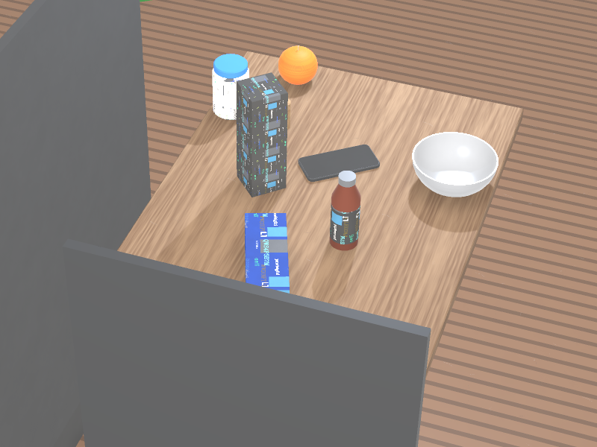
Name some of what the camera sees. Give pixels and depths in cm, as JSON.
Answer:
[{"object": "phone", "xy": [338, 162], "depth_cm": 274.7}, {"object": "bowl", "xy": [454, 163], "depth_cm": 275.0}]

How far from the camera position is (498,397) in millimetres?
3443

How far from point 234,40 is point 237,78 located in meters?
1.794

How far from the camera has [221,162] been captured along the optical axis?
275.3 cm

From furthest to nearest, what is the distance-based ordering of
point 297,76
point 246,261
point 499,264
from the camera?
point 499,264, point 297,76, point 246,261

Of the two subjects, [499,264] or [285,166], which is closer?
[285,166]

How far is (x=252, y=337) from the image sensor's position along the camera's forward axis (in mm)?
2334

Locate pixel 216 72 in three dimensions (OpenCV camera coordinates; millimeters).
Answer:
(-156, -288, 2793)

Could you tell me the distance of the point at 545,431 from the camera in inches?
132.50

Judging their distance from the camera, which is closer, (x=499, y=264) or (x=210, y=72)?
(x=499, y=264)

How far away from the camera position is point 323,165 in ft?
8.993

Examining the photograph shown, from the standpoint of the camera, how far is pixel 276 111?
2574 millimetres

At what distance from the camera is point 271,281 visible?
94.37 inches

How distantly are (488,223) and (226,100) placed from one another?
129.9cm

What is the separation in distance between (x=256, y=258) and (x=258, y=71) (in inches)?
25.80

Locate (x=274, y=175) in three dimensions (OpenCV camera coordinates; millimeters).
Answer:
(-44, -88, 2666)

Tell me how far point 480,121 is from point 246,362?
0.784 metres

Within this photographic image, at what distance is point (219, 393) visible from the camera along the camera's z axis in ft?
8.031
